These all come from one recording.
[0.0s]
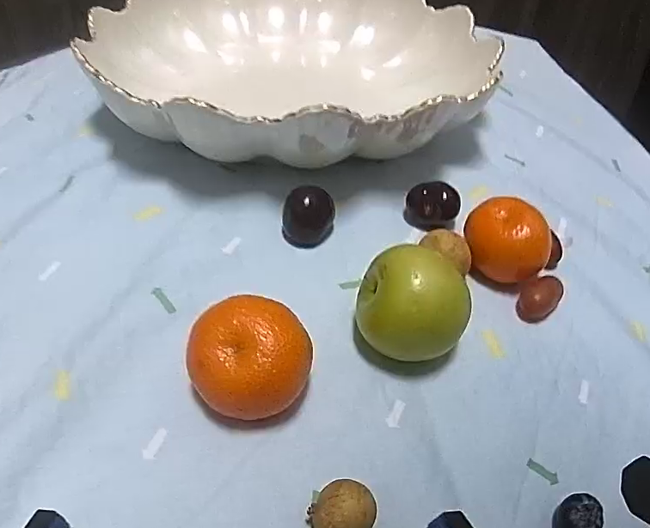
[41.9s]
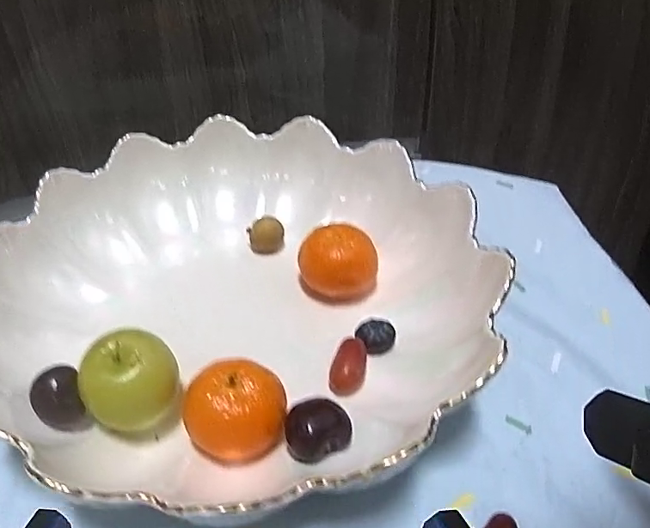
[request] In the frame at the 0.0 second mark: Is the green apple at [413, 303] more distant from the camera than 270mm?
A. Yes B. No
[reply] B
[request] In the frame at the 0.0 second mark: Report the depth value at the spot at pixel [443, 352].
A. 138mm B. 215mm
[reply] B
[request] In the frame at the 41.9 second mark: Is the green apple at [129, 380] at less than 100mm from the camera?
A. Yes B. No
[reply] B
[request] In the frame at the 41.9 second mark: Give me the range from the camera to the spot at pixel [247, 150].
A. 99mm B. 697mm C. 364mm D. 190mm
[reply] C
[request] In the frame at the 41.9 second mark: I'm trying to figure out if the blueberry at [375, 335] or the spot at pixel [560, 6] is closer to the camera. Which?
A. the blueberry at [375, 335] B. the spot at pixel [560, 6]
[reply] A
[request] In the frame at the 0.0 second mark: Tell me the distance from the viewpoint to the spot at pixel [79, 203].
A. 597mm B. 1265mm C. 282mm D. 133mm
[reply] C
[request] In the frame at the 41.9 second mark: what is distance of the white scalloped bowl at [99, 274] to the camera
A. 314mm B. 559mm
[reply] A
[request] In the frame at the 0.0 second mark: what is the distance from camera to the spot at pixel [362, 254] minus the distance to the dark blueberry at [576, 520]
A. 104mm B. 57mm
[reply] A
